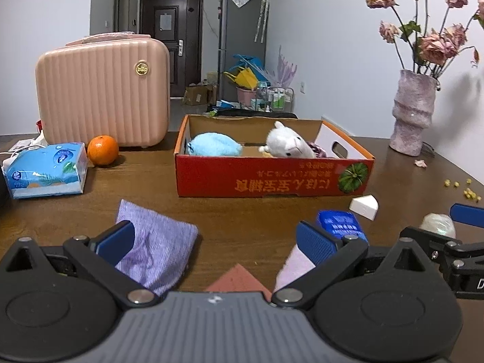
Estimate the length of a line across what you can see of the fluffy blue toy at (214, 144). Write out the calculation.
True size ≈ 8.8 cm
Opposite edges: (187, 144), (240, 144)
Size in the image = 240 - 187 = 53 px
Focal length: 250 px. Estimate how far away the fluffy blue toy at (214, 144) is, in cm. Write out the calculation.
Distance = focal length × true size / size in the image = 250 × 8.8 / 53 = 41.5 cm
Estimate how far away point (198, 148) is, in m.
0.40
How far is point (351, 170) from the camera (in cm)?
36.9
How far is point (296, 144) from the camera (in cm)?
33.7
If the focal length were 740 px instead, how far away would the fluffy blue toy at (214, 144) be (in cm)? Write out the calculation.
Distance = focal length × true size / size in the image = 740 × 8.8 / 53 = 122.9 cm
